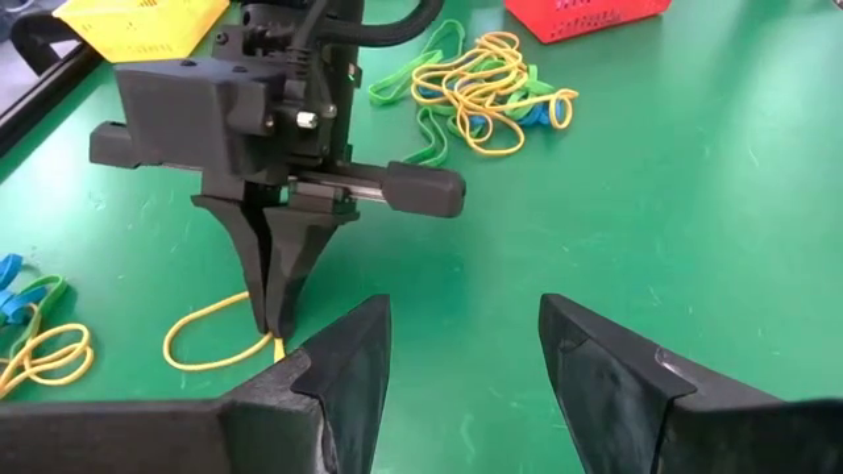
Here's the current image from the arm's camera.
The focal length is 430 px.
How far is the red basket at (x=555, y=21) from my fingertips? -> 34.1 cm
